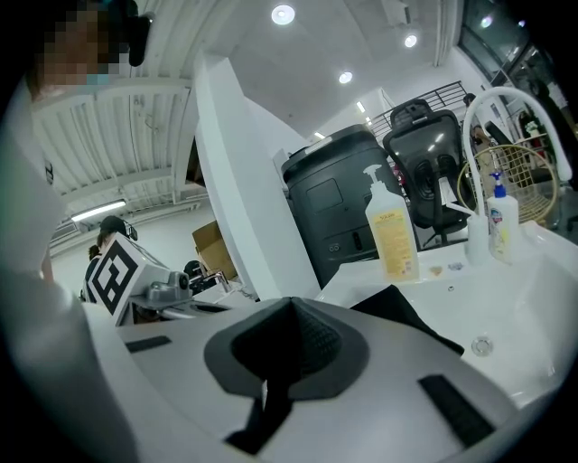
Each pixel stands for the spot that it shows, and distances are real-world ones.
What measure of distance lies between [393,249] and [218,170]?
754 mm

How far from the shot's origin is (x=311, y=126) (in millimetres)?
4631

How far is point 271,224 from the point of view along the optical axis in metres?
0.577

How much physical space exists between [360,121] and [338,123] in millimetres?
892

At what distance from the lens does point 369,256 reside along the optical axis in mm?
574

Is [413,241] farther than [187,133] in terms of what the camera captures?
No

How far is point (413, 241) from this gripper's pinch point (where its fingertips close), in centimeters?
33.0

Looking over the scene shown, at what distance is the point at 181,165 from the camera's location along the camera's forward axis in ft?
6.094

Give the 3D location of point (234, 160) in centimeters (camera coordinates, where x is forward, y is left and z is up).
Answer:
(51.8, 24.1, 30.0)

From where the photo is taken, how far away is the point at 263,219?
55.6 cm

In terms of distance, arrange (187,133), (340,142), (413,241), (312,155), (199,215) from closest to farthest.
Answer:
(413,241)
(340,142)
(312,155)
(187,133)
(199,215)

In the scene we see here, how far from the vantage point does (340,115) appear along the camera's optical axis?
428.5 cm

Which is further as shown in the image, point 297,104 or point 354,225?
point 297,104

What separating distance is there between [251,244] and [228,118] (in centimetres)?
64.3

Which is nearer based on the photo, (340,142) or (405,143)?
(340,142)

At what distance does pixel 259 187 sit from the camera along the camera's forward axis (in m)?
0.579

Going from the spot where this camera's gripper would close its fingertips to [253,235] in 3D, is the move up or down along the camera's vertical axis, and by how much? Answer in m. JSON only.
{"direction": "up", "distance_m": 0.037}

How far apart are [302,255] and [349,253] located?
0.743ft

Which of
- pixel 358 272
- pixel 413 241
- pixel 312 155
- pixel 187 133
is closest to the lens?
pixel 413 241

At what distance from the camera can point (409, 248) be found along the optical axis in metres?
0.263

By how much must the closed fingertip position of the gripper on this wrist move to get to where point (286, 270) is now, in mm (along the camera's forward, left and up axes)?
(468, 12, -117)

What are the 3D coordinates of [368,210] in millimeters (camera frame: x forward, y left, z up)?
(316, -193, 53)

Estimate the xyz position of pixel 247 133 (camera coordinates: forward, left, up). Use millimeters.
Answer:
(598, 227, 504)

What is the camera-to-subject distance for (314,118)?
426.8 centimetres

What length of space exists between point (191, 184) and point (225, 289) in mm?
2815

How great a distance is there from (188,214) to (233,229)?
3675 mm

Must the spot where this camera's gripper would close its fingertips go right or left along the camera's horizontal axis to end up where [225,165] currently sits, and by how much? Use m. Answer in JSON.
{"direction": "left", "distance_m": 0.279}
